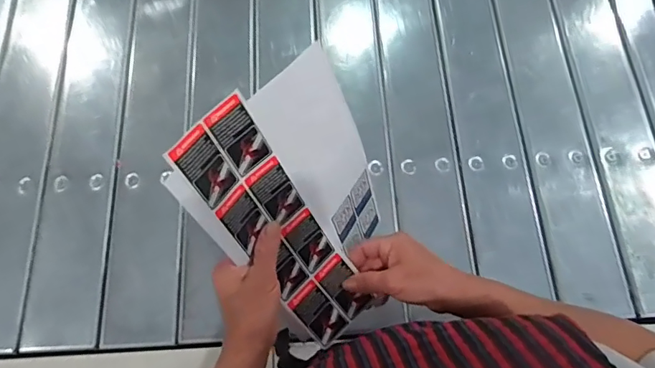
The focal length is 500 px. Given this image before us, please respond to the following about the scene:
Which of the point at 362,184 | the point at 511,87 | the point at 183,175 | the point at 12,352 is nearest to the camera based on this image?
the point at 183,175

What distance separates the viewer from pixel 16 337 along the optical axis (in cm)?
64.0

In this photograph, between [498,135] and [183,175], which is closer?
[183,175]

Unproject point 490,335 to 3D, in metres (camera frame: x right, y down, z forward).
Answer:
(0.106, 0.099, 0.325)

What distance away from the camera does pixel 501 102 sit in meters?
0.772

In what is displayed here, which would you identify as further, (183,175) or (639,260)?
(639,260)

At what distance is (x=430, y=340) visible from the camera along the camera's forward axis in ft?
1.126

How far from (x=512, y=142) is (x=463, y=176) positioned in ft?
0.315

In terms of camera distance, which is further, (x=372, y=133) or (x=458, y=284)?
(x=372, y=133)

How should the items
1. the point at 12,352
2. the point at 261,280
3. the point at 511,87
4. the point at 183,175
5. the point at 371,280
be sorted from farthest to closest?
the point at 511,87
the point at 12,352
the point at 371,280
the point at 261,280
the point at 183,175

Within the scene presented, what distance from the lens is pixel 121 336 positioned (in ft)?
2.150

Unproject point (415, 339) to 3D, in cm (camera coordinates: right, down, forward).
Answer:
(6.1, 10.8, 34.6)

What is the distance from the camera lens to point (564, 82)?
31.74 inches

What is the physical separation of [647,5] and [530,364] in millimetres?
848

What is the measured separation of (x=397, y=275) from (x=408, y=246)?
3.1 cm

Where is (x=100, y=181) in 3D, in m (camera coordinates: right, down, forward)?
(-0.328, -0.004, 0.713)

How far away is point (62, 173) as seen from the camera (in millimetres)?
722

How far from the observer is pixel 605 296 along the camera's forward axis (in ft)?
2.180

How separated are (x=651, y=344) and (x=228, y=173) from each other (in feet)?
1.206

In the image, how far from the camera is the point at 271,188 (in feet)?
1.431

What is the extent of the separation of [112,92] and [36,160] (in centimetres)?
15.1

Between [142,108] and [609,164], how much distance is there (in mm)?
720

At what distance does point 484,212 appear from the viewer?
70.8 cm
